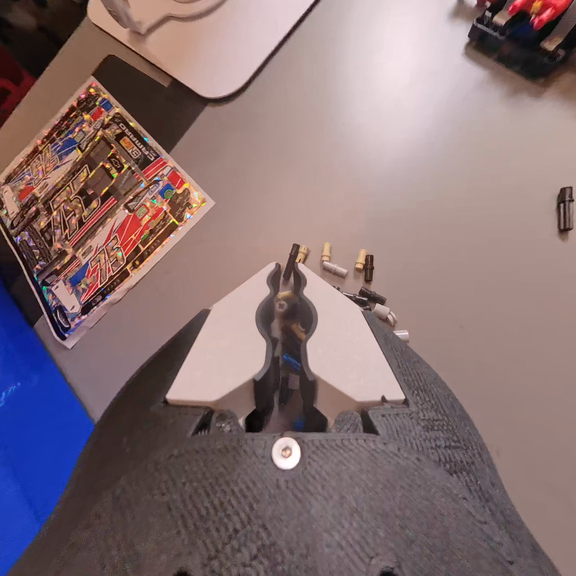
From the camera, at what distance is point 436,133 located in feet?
0.510

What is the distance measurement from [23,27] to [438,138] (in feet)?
7.578

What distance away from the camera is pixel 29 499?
11.9 cm

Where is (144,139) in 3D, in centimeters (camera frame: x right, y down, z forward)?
(-12.4, -12.8, 20.8)

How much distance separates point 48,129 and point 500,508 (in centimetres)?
38.9

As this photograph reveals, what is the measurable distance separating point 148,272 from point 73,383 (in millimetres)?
103

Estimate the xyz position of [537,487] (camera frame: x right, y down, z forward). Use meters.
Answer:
(0.122, 0.098, 0.118)

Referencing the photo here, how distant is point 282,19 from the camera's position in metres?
0.191

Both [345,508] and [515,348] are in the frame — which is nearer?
[345,508]

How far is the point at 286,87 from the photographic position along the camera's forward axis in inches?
7.30

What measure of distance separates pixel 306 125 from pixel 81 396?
0.865 feet

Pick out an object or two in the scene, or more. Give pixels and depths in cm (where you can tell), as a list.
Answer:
- shiny sticker sheet [93, 202]: 20.9 cm
- black pin [290, 257]

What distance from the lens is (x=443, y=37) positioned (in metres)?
0.164

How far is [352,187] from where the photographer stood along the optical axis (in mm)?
162

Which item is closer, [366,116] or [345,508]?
[345,508]

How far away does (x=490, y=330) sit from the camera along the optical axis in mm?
133

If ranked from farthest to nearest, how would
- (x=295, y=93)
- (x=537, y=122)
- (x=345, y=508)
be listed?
1. (x=295, y=93)
2. (x=537, y=122)
3. (x=345, y=508)

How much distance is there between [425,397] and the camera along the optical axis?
2.56 inches
